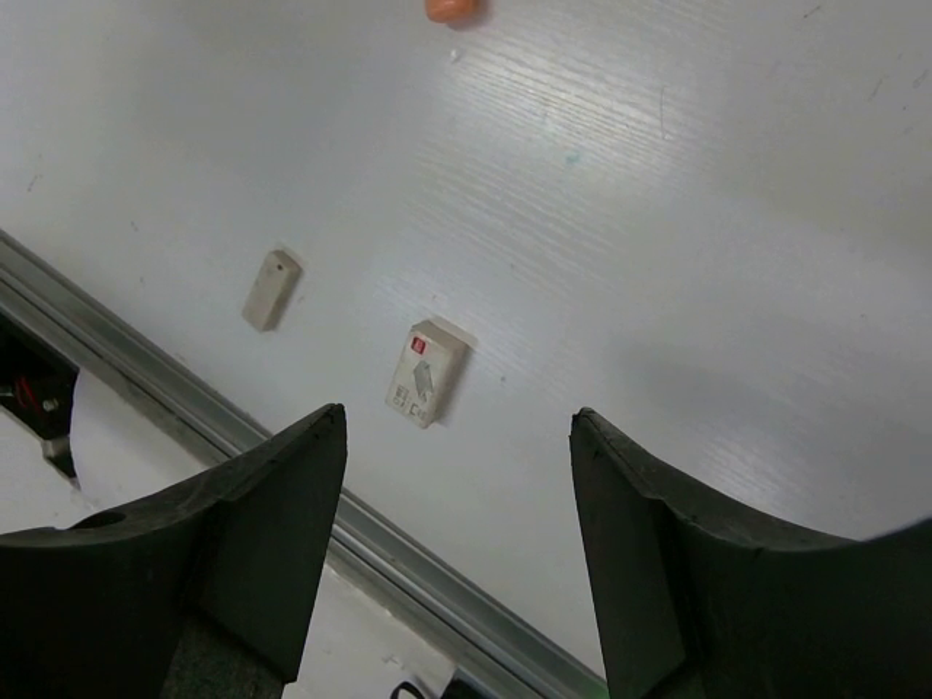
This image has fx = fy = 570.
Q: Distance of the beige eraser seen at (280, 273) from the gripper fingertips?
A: 0.247 m
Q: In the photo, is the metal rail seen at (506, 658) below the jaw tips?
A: yes
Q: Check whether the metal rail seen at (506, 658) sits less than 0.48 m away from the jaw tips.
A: yes
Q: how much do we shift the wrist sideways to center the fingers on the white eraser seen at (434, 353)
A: left by 0.019 m
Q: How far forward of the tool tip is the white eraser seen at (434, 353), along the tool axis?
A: 0.118 m
